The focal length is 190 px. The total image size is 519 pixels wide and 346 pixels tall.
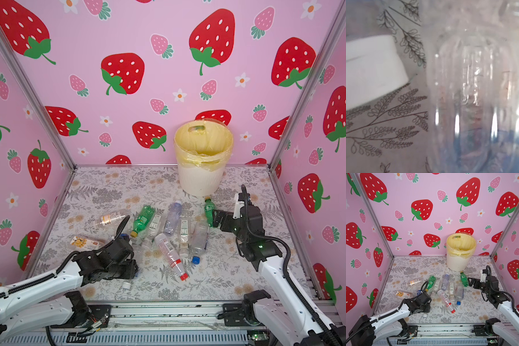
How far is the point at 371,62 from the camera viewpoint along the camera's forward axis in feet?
0.258

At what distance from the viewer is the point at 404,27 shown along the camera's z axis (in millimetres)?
119

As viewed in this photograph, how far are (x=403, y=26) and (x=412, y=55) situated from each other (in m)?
0.016

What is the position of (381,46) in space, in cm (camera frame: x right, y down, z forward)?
(-1.8, -1.4, 8.0)

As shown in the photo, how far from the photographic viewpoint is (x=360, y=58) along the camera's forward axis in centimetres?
7.7

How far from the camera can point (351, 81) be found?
7.9 cm

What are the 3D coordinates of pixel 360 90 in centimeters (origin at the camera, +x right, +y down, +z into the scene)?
(-2.4, 0.1, 7.9)

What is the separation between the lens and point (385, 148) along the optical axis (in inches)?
5.08

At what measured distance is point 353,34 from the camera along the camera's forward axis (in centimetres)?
7.9

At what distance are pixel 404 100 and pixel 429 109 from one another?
0.016 meters

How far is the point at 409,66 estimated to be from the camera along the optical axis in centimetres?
12.1

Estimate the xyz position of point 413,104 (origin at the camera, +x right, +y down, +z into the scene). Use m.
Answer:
(-0.010, 0.010, 0.124)

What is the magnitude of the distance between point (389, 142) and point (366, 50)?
6.7 cm

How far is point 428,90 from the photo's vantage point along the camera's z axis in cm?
12.2

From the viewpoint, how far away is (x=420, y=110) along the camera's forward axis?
124mm
